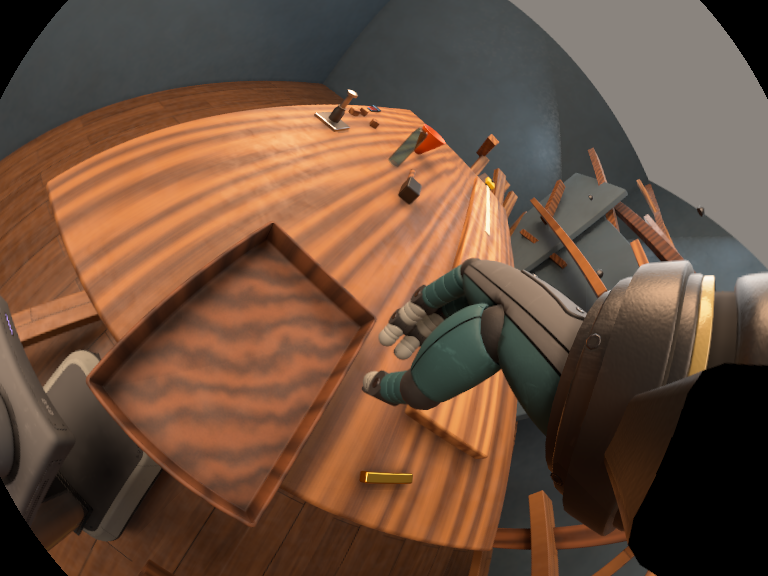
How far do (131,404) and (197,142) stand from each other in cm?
42.7

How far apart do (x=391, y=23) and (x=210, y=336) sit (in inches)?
151.15

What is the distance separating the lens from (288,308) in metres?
0.32

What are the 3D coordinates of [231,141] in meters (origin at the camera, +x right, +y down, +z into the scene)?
(-0.294, -0.282, 0.380)

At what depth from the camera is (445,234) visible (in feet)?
2.40

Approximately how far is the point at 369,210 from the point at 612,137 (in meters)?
3.54

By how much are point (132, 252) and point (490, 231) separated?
1.08m

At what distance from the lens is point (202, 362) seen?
0.22 meters

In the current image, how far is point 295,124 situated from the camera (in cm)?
53.8

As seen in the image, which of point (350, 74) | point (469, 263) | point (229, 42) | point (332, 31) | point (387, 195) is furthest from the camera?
point (350, 74)

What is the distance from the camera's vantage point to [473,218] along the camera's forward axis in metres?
0.90

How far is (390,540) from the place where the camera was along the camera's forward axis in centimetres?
77.3

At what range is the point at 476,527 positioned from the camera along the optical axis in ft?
0.99

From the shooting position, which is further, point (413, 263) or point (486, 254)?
point (486, 254)

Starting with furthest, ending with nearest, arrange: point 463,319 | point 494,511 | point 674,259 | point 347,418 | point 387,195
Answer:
point 674,259 > point 387,195 > point 494,511 > point 347,418 > point 463,319

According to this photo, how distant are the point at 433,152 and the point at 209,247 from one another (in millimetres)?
1200

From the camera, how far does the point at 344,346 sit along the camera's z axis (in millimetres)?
341

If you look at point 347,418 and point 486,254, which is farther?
point 486,254

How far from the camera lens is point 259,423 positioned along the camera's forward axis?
0.22m

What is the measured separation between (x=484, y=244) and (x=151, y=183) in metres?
0.90

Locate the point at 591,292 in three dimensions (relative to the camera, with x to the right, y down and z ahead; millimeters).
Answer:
(1139, 25, 1095)

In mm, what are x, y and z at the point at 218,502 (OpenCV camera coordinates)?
(-145, 188, 136)

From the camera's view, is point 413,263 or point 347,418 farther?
point 413,263
